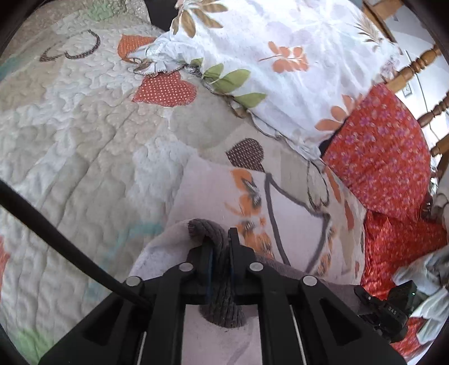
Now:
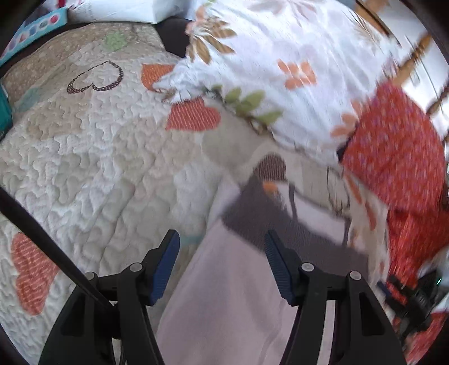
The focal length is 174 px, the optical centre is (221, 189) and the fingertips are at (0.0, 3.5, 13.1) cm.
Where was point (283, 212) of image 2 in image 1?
[256, 203]
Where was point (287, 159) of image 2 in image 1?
[266, 146]
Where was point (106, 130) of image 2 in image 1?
[69, 99]
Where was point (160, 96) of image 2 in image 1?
[134, 66]
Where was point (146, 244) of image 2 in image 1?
[96, 231]
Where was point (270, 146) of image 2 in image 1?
[248, 130]
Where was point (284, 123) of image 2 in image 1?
[266, 108]
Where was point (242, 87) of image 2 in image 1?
[225, 64]
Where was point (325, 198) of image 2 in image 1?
[304, 192]
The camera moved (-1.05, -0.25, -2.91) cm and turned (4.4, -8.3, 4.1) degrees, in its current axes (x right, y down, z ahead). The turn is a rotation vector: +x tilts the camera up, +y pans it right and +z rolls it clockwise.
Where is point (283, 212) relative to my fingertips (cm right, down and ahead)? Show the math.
Same point in image 1: (256, 203)
Lens distortion: small
With the camera's turn undone = (256, 203) rotated by (-4.4, 8.3, -4.1) degrees = (285, 214)
Parallax in x = 285 - 283 = 2 px, too small to triangulate
Depth ≈ 22.5 cm
Right of the camera ≈ 8.3 cm
Down from the camera ≈ 3.2 cm
From the fingertips = (right, down, depth) - fingertips = (8.3, 3.2, 22.5) - (0.0, 3.5, 13.1) = (8.3, -0.3, 9.4) cm
Between the fingers? no
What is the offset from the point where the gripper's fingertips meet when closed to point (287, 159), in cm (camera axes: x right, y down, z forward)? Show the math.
Same point in image 1: (266, 146)
Lens distortion: small
With the camera's turn undone = (266, 146) rotated by (-4.4, 8.3, -4.1) degrees = (290, 154)
Parallax in y = 154 - 159 = -5 px, too small to triangulate
Depth ≈ 29.7 cm
Right of the camera ≈ 11.9 cm
Down from the camera ≈ -5.4 cm
From the fingertips = (right, down, depth) - fingertips = (11.9, -5.4, 29.7) - (0.0, 3.5, 13.1) = (11.9, -8.9, 16.6) cm
Between the fingers? no
